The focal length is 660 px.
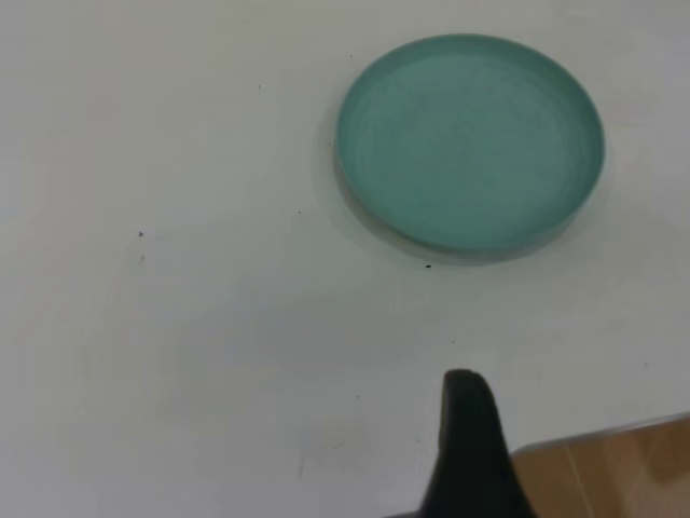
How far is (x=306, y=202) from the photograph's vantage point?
0.50 m

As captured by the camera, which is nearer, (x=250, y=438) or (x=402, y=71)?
(x=250, y=438)

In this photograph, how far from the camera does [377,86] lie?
53.5 cm

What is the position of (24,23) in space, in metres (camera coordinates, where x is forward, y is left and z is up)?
(0.589, 0.290, 0.216)

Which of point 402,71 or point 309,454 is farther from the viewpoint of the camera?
point 402,71

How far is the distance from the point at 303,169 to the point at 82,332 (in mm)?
197

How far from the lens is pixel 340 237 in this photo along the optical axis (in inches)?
18.96

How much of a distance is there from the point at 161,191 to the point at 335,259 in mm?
146

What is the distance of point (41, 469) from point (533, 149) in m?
0.41

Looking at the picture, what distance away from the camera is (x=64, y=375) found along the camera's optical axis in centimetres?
43.7

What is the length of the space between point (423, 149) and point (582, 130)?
12.2cm

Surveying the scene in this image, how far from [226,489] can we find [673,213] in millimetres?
366

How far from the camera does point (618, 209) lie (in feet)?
1.60

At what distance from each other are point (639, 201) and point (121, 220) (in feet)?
1.26

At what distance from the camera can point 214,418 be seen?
421mm

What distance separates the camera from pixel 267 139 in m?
0.52

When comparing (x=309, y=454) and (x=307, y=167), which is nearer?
(x=309, y=454)

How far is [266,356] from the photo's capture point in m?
0.44

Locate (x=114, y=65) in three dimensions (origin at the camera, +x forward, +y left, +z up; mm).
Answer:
(564, 201, 171)

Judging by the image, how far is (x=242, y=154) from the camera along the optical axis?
518mm

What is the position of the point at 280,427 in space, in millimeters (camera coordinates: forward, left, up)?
(417, 45, -102)
